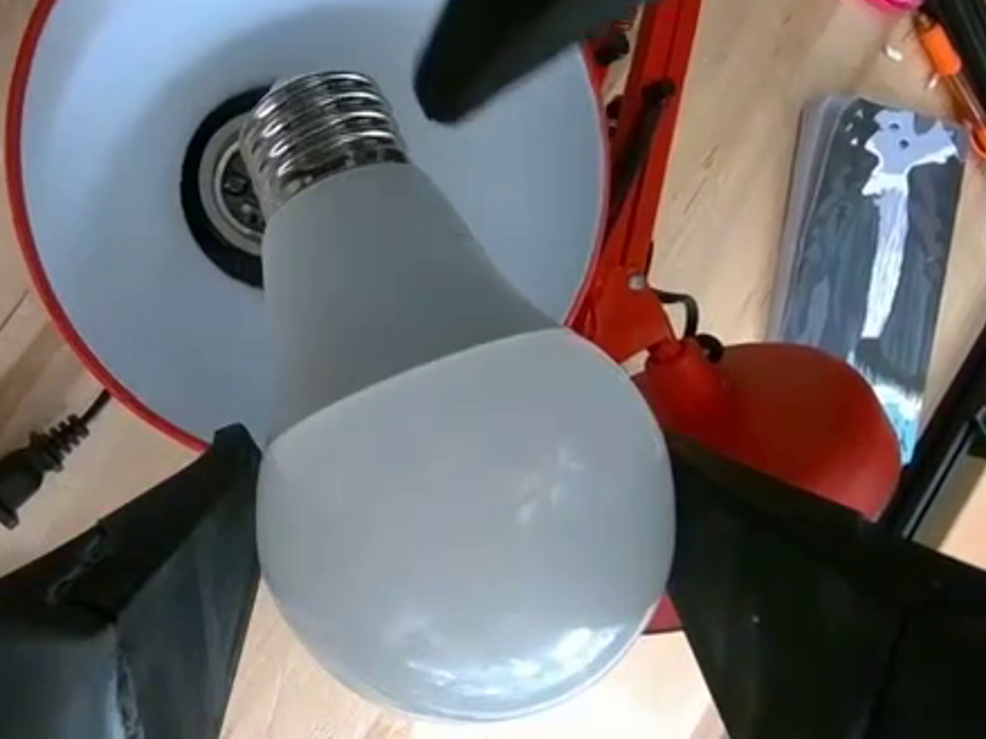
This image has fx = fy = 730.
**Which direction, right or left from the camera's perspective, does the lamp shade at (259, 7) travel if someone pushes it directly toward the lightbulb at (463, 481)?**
Right.

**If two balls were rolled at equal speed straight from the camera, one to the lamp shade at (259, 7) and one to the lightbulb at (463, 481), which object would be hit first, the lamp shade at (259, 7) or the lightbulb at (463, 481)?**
The lightbulb.

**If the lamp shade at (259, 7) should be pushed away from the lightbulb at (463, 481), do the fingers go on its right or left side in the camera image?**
Right.

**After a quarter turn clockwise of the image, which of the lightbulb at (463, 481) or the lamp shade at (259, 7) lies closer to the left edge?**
The lightbulb.

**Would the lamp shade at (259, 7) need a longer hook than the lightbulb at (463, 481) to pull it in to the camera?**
Yes.

